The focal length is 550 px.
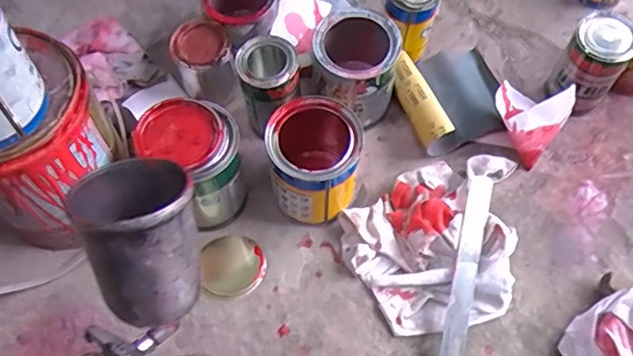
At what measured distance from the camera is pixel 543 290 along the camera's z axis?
0.643 m

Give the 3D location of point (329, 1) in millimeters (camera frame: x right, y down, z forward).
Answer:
(19, -259, 819)

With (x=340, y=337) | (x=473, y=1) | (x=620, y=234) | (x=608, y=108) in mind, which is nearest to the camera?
(x=340, y=337)

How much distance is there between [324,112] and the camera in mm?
617

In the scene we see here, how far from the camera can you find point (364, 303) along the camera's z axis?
62.6 centimetres

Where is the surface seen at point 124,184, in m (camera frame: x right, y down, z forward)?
(-0.134, 0.005, 0.386)

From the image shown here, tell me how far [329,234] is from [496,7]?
439 millimetres

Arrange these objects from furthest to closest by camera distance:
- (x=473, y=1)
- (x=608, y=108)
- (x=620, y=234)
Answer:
(x=473, y=1) > (x=608, y=108) > (x=620, y=234)

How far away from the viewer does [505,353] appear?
61.6cm

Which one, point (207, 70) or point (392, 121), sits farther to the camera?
point (392, 121)

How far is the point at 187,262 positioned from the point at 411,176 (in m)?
0.374

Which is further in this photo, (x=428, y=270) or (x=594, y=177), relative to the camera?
(x=594, y=177)

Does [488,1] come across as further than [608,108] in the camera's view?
Yes

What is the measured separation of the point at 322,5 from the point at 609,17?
1.184 feet

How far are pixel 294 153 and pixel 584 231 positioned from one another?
1.211 feet

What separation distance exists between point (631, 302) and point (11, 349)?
65.2cm

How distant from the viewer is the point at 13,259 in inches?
24.81

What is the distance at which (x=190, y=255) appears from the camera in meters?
0.375

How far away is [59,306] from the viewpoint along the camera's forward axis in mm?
605

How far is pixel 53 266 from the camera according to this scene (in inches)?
24.63

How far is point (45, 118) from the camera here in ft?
1.585

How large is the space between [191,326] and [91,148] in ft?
0.725

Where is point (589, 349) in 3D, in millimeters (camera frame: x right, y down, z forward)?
(287, 180, 582)
